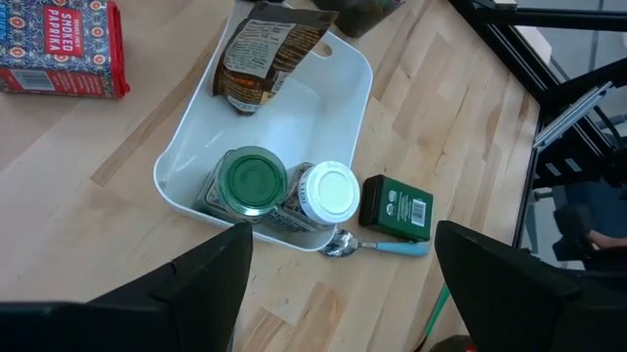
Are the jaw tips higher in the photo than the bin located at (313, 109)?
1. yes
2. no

2

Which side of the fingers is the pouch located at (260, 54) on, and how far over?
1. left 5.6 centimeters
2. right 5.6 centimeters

1

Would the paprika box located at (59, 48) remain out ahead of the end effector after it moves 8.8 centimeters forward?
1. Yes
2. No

1

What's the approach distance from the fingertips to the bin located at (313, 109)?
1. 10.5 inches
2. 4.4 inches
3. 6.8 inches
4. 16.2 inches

1

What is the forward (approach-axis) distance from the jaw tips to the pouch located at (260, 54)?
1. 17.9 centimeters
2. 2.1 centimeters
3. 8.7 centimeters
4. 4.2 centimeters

1

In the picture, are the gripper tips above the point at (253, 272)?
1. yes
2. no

1

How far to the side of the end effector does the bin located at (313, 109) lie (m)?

left 0.014 meters

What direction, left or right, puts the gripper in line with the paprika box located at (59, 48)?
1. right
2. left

2

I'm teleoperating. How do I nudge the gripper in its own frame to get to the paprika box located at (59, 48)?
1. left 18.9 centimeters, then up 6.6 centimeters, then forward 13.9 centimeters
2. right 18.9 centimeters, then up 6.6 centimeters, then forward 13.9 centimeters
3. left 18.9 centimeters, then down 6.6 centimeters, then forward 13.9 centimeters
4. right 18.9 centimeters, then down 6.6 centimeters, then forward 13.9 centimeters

1

